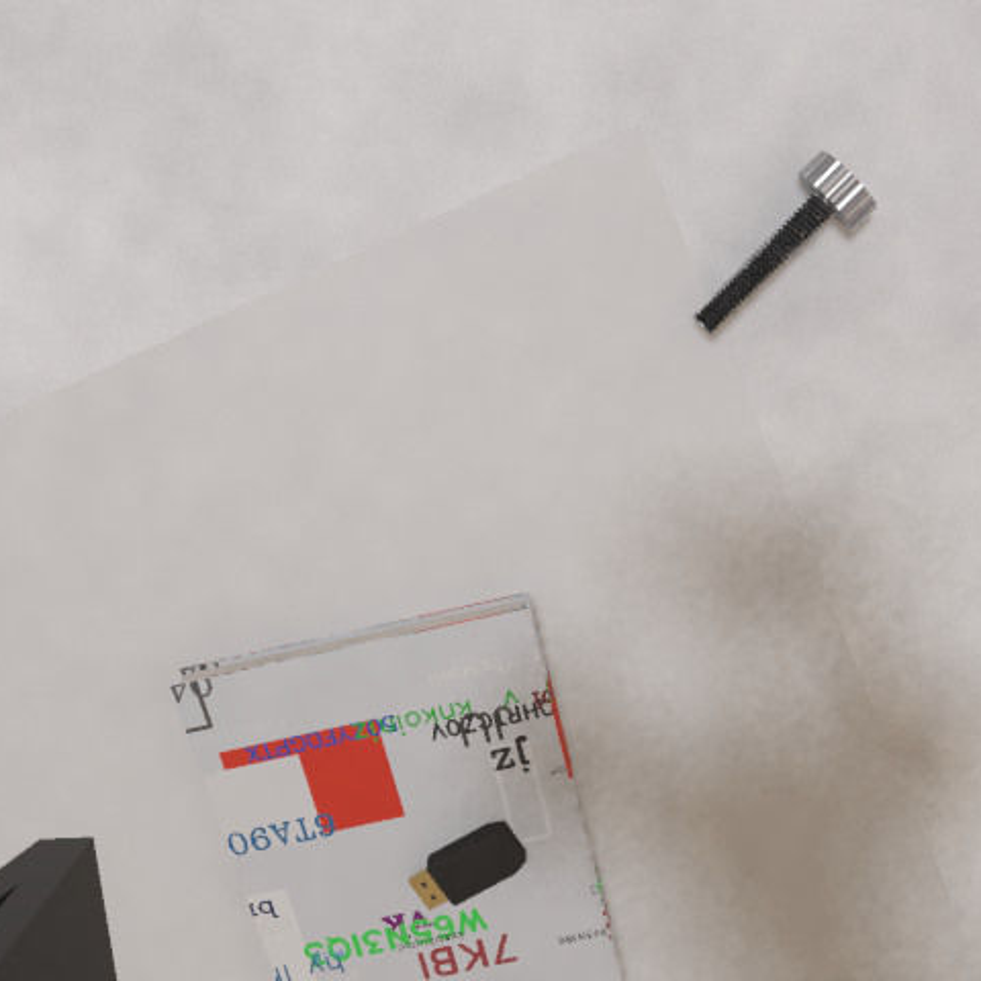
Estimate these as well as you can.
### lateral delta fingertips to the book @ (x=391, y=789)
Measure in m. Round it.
left: 0.07

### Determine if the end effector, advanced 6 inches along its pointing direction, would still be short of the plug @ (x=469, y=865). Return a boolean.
True

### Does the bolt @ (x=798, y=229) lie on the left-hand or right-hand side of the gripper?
right

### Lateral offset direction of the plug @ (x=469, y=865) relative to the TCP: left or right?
left

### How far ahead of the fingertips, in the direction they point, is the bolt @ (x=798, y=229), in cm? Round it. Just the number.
29

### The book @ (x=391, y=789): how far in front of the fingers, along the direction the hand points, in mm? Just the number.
283

